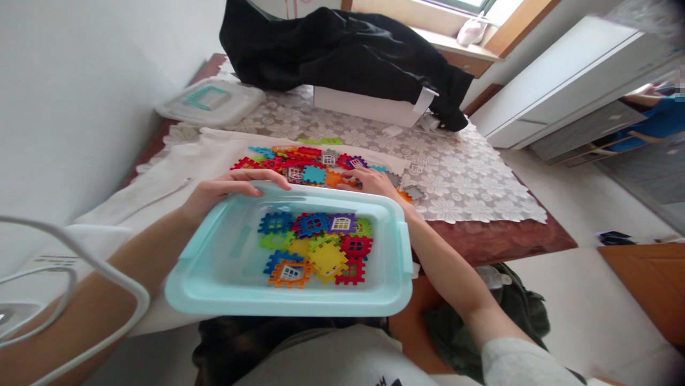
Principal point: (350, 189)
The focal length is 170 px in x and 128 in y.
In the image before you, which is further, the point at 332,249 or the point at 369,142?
the point at 369,142

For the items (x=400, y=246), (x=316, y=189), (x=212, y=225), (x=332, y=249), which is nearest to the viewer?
(x=212, y=225)

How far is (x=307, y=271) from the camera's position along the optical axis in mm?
251

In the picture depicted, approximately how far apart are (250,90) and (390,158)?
0.500 meters

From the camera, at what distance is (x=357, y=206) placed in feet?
0.930

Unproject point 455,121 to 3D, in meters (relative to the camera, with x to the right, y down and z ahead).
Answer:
(0.351, -0.305, 0.569)

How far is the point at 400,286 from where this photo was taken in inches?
7.54

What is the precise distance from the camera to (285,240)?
0.962 feet

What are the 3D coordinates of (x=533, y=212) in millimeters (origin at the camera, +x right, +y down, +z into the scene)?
(527, 88, 490)

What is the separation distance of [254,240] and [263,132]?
34.7cm

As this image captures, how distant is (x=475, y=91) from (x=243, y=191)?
2664 mm

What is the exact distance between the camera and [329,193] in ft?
0.815

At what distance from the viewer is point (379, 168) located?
452mm

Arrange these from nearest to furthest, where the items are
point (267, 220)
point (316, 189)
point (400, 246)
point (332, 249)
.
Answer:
1. point (400, 246)
2. point (316, 189)
3. point (332, 249)
4. point (267, 220)

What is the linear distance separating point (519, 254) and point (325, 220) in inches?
18.79

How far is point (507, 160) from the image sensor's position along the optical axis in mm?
2316

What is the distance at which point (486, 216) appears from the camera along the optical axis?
1.440 ft

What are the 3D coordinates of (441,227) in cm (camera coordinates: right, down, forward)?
(21.0, 11.7, 39.5)

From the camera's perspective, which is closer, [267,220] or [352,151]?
[267,220]

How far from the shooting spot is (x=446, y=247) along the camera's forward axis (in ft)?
0.953

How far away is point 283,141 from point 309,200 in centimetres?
24.7

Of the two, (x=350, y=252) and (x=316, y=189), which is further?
(x=350, y=252)

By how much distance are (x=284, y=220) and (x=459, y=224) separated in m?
0.399
